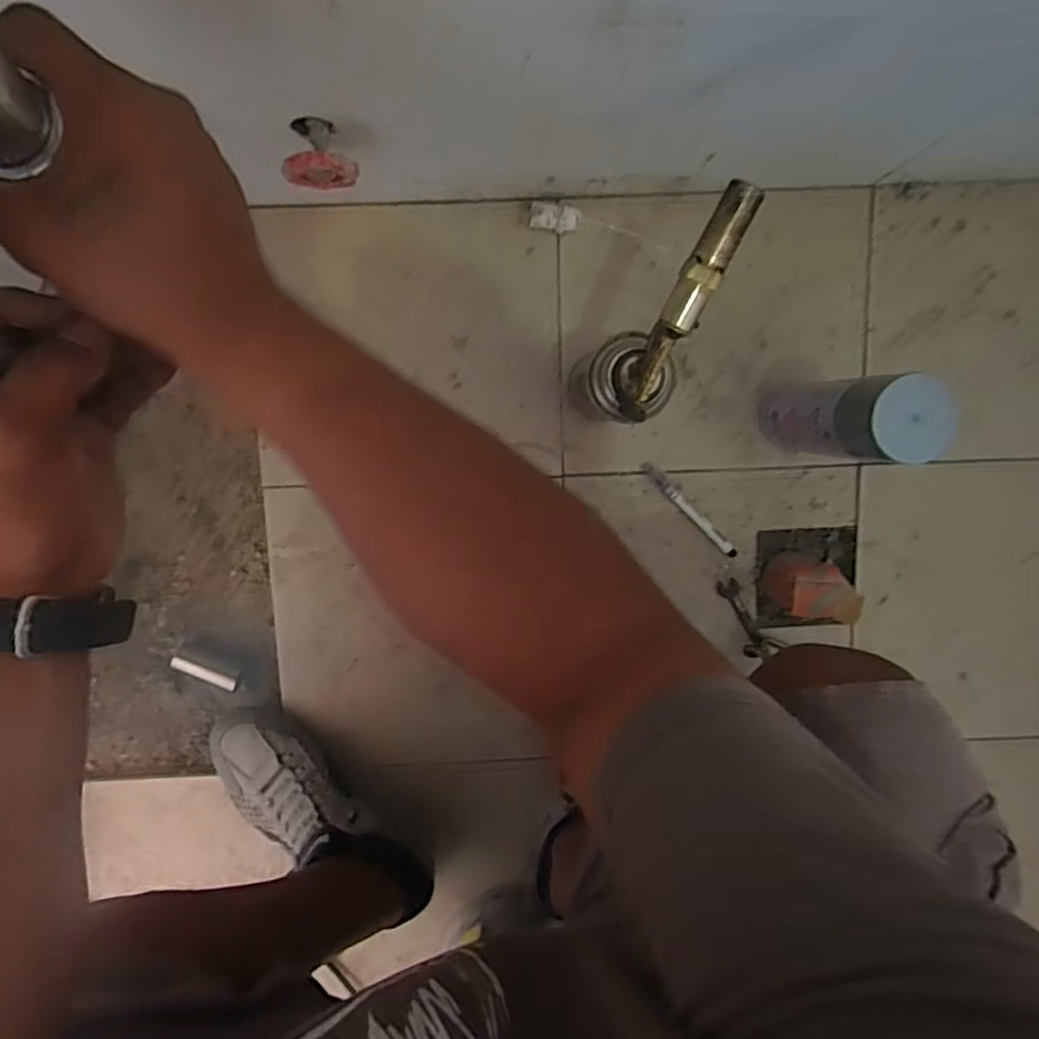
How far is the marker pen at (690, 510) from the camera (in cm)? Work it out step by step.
Edges: (643, 464), (734, 558)
Actual size parallel to the image plane ≈ 13.1 cm
Size in the image = √((734 − 643)² + (558 − 464)²) = 131 px
Focal length ≈ 670 px
Distance from the camera = focal length × actual size ÷ size in the image = 670 × 13.1 ÷ 131 = 67.0 cm
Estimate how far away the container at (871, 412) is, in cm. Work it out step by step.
Edges: (757, 418), (959, 418)
Actual size parallel to the image plane ≈ 16.9 cm
Size in the image = 959 − 757 = 202 px
Distance from the camera = focal length × actual size ÷ size in the image = 670 × 16.9 ÷ 202 = 56.1 cm
